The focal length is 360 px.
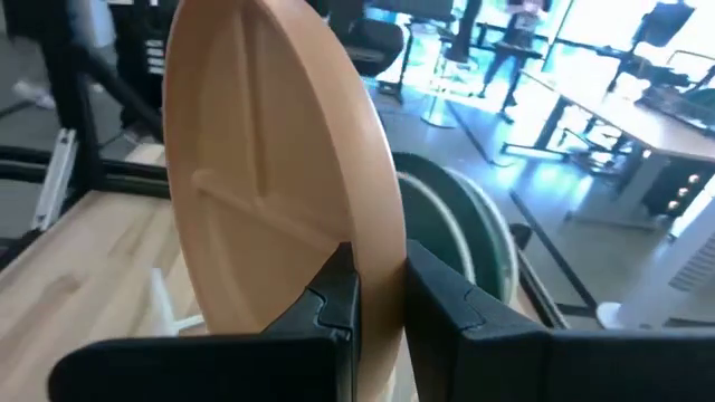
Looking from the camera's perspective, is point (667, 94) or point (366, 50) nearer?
point (366, 50)

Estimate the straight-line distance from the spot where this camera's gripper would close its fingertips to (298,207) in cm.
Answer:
6.7

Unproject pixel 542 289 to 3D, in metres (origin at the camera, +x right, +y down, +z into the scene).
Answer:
(0.301, 0.147, 0.583)

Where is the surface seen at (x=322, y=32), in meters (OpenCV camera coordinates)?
(-0.009, -0.045, 0.098)

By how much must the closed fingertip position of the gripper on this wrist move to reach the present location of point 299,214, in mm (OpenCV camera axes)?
(-36, -11, 54)

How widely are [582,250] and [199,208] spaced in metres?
2.610

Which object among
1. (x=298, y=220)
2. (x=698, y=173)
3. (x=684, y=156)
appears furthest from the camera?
(x=698, y=173)

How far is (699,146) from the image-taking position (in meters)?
2.200

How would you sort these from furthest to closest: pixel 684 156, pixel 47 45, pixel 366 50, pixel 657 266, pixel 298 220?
pixel 684 156
pixel 657 266
pixel 47 45
pixel 366 50
pixel 298 220

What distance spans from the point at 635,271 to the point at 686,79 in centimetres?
177.0

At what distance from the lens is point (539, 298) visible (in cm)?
57.0

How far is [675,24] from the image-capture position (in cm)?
291.6

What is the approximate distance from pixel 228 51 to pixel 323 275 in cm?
13.5

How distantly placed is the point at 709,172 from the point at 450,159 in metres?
1.793

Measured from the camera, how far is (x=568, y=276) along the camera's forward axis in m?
2.062

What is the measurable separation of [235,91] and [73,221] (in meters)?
0.520

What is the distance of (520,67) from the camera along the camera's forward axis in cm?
384.4

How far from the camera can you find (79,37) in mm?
491

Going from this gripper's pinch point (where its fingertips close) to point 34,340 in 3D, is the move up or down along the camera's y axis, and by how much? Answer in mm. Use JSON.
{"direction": "down", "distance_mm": 131}

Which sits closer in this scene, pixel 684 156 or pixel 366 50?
pixel 366 50

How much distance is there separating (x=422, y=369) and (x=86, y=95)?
64.1 centimetres

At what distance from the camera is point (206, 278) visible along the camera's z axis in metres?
0.228

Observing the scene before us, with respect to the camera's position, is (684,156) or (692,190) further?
(692,190)

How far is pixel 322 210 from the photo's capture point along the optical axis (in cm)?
14.8

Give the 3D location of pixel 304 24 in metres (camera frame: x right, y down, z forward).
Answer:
(-0.014, -0.047, 0.097)

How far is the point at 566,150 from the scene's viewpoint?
3.598 meters

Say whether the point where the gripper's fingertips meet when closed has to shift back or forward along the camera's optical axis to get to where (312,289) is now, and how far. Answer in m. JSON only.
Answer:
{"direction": "back", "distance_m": 0.034}
